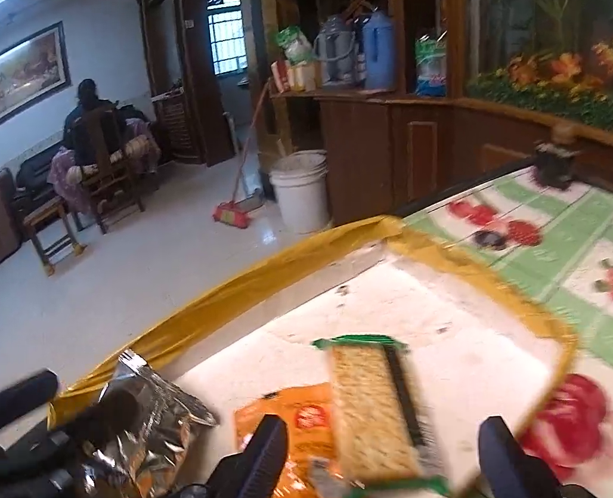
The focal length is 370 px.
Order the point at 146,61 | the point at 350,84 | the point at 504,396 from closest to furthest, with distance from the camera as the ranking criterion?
the point at 504,396, the point at 350,84, the point at 146,61

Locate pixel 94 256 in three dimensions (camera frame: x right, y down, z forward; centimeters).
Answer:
(-157.1, -3.2, 239.3)

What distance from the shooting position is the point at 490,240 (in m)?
0.326

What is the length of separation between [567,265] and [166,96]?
14.479 feet

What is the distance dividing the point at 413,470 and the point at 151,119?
16.046 feet

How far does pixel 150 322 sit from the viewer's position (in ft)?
5.196

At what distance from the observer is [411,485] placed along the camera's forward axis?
0.134 meters

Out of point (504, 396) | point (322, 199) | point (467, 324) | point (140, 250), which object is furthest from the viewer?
point (140, 250)

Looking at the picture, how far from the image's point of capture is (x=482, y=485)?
0.456 feet

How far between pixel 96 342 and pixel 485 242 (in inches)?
69.77

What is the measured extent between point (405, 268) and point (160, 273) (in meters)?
1.890

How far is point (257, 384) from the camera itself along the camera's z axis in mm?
223

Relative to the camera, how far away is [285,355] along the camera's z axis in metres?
0.242

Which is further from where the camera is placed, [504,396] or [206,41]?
[206,41]

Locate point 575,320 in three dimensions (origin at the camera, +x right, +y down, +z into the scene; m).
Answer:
(0.201, 0.046, 0.219)

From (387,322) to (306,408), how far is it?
0.093 metres

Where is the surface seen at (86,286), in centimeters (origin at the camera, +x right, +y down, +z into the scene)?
(-142.1, 15.3, 204.2)

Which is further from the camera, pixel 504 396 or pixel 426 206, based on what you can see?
pixel 426 206

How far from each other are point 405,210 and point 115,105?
2.928m

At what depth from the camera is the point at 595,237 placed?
0.314 m

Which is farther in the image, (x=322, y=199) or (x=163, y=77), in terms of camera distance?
(x=163, y=77)

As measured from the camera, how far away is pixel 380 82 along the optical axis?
1439 millimetres

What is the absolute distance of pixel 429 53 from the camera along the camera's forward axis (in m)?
1.232
